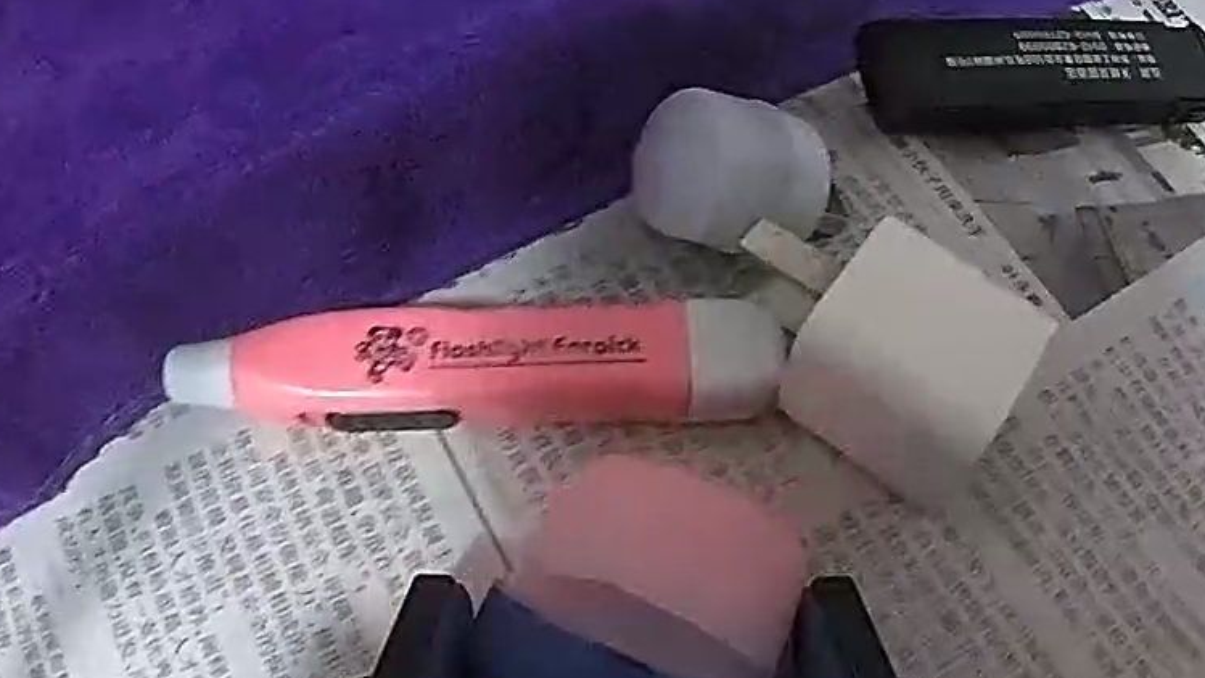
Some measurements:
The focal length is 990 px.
How wide is the white cap seen at x=713, y=168 from the gripper's point of view?
Options: 29 mm | 18 mm | 47 mm | 11 mm
29 mm

